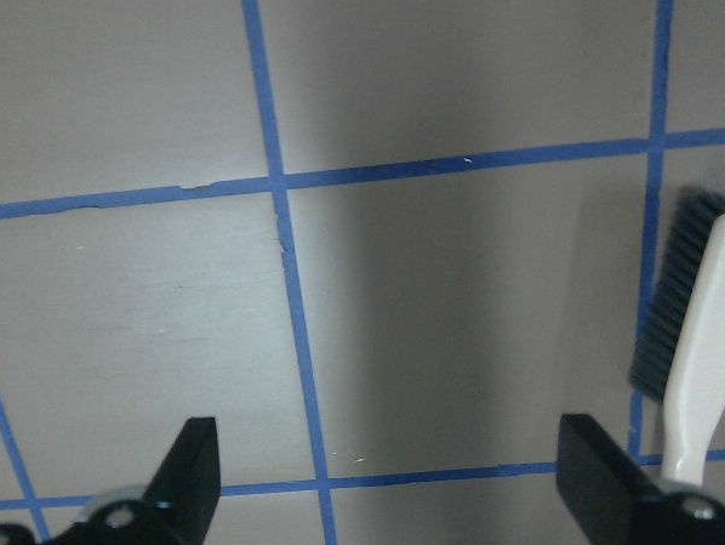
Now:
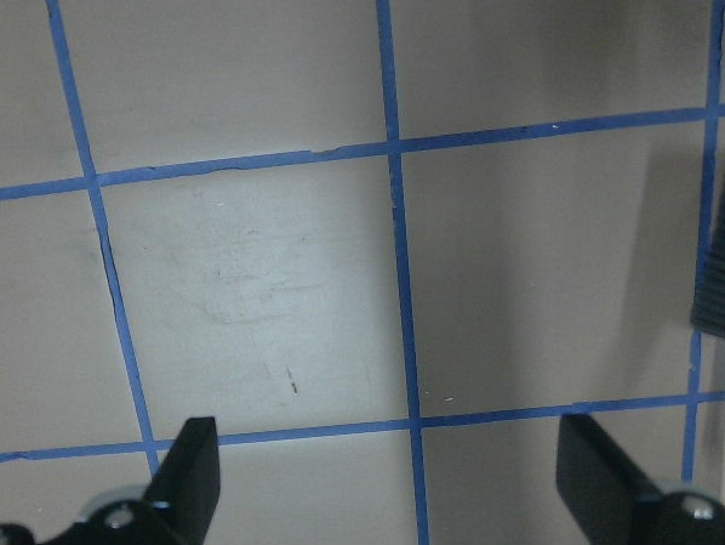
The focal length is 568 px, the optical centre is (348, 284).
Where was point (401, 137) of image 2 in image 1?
[286, 172]
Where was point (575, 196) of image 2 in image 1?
[494, 240]
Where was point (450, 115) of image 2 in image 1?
[342, 147]
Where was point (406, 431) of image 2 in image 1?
[313, 492]
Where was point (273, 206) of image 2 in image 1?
[142, 251]
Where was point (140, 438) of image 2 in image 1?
[21, 496]
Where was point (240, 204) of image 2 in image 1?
[104, 248]
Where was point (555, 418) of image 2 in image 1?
[477, 480]
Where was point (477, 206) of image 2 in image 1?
[379, 252]
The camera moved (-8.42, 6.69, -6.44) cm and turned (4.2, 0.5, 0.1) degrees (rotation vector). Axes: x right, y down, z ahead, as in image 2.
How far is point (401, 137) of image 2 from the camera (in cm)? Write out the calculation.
Same point in image 1: (286, 172)
Lens distortion: small
Without the rotation = (286, 172) rotated by (-4.2, -0.5, -0.1) degrees = (282, 215)
Shift in x = 282 - 401 = -119 px
Pixels from centre = 282 - 348 = -66 px
Depth = (focal length * move right - pixels from centre * move ahead) / shift = (568 * (-8.42) - (-66) * (-6.44)) / (-119) = (-4782.56 - 425.04) / (-119) = -5207.6 / (-119) = 43.8 cm
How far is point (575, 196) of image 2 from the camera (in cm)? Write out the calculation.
Same point in image 1: (494, 240)
Lens distortion: small
Without the rotation = (494, 240) rotated by (-4.2, -0.5, -0.1) degrees = (488, 282)
Shift in x = 488 - 575 = -87 px
Pixels from centre = 488 - 348 = 140 px
Depth = (focal length * move right - pixels from centre * move ahead) / shift = (568 * (-8.42) - 140 * (-6.44)) / (-87) = (-4782.56 - (-901.6)) / (-87) = -3880.96 / (-87) = 44.6 cm
